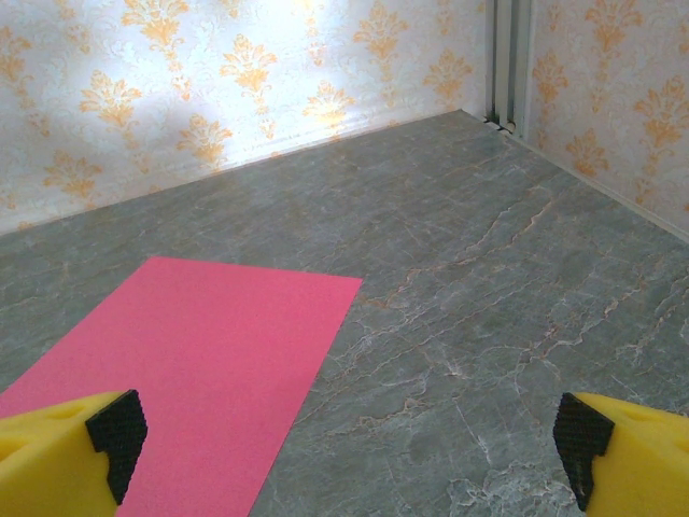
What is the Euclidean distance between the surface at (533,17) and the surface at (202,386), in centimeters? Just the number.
46
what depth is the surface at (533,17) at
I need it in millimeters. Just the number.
430
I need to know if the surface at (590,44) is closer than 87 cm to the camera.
Yes.
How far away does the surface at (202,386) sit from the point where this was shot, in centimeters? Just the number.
23
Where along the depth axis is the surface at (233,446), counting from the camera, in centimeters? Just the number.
20
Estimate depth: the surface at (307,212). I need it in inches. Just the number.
14
